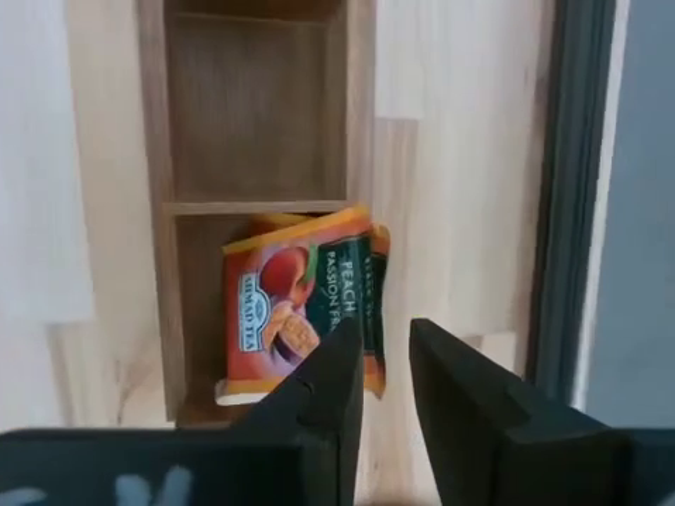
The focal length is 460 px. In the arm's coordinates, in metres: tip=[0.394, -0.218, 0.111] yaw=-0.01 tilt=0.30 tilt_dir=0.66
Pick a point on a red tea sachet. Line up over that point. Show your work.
Red tea sachet: at (299, 312)
Where the gripper would land: (331, 277)
Offset right in the image ≈ -0.011 m
Offset up in the image ≈ -0.015 m
Image right, in the arm's axes = (cos(yaw), sin(yaw)) = (cos(-0.01), sin(-0.01)) = (1.000, -0.010)
Image up, in the arm's axes = (-sin(yaw), cos(yaw)) = (0.010, 1.000)
Move = offset right · image right + offset up · image up = -0.011 · (1.000, -0.010) + (-0.015) · (0.010, 1.000) = (-0.011, -0.015) m
Target = tip + move = (0.394, -0.218) + (-0.011, -0.015) = (0.383, -0.233) m
Length of the move = √((-0.011)² + (-0.015)²) = 0.019 m
Lined up to begin with (within 0.02 m)? 0.019 < 0.02, so yes
